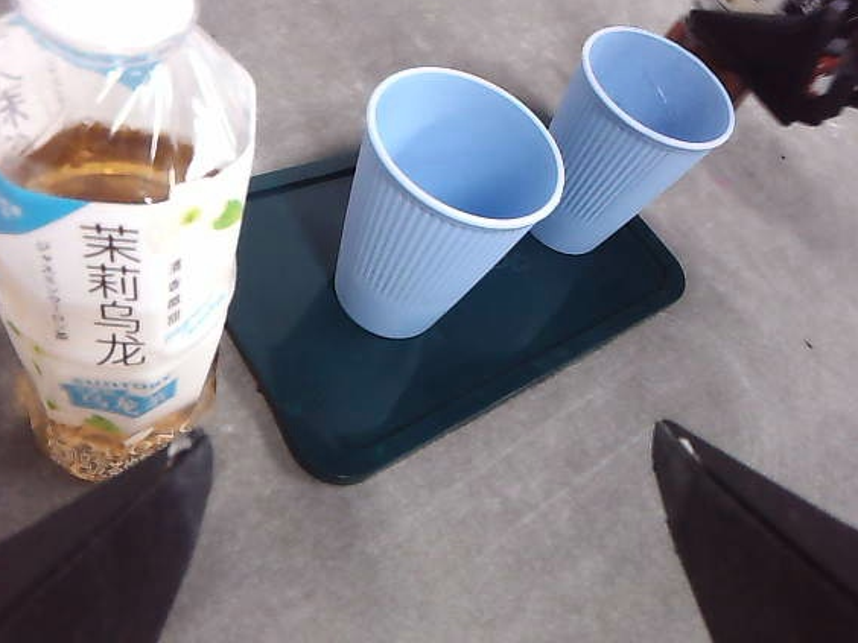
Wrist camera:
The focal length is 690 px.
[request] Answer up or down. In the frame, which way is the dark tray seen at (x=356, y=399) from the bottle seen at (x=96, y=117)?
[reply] down
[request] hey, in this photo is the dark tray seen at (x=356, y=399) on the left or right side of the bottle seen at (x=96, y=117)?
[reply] right
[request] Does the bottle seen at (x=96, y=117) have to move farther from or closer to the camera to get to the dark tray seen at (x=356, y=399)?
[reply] farther
